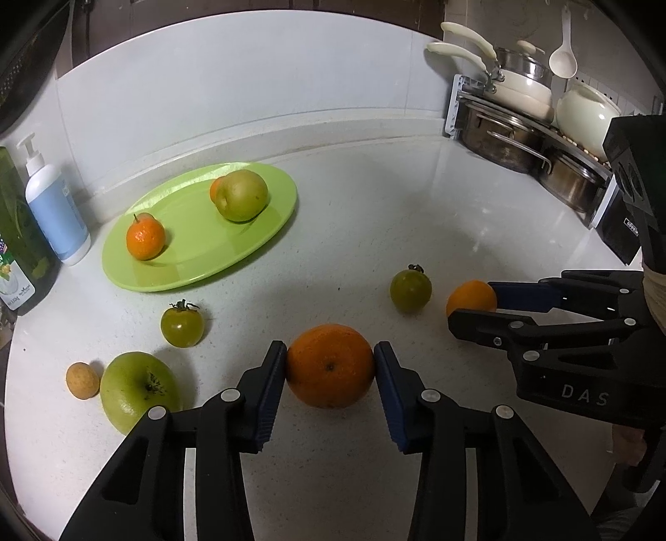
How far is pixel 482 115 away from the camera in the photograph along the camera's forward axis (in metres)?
0.363

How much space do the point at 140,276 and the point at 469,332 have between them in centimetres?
24.0

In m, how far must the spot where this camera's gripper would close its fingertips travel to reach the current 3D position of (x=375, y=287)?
0.073

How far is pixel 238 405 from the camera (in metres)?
0.071

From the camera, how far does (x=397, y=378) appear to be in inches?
3.38

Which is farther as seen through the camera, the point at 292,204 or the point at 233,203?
the point at 292,204

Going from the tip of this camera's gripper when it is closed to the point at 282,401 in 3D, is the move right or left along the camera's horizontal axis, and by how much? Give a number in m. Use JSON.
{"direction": "left", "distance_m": 0.026}

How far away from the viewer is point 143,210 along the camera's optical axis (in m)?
0.245

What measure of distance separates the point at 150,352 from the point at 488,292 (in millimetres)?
231

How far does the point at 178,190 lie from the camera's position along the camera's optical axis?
0.274m

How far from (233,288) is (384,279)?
4.53 inches

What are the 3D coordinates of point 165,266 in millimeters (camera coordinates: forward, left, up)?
(188, 142, 14)

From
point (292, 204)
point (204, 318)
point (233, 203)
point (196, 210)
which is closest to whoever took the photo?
point (204, 318)

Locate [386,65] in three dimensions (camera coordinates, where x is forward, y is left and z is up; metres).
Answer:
(0.334, -0.104, 0.396)

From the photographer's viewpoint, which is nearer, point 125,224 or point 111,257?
point 111,257

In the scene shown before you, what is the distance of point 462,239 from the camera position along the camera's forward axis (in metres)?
0.229

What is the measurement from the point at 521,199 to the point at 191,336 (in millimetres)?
467

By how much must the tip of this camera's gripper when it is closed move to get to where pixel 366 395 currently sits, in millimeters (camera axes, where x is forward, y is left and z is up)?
(3, -21, -29)

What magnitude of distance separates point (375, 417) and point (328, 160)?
34.0 centimetres

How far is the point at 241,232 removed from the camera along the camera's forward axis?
0.713ft

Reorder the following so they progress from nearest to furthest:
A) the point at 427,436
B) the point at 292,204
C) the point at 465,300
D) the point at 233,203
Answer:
the point at 427,436 → the point at 465,300 → the point at 233,203 → the point at 292,204

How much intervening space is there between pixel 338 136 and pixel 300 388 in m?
0.415

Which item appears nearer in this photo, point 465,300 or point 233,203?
point 465,300

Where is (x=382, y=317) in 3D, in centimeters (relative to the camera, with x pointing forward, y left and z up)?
(16.9, -3.6, -2.4)

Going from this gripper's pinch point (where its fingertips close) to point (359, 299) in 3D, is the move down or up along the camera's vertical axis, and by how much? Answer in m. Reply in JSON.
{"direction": "up", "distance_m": 0.023}

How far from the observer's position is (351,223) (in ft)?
0.785

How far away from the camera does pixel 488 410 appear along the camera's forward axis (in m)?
0.121
